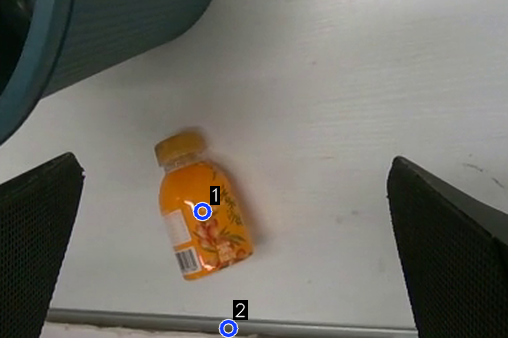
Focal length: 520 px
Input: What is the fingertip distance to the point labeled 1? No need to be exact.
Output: 278 mm.
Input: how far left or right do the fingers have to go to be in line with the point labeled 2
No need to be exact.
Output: Left by 20 mm.
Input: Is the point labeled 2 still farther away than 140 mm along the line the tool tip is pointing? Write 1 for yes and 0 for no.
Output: 0
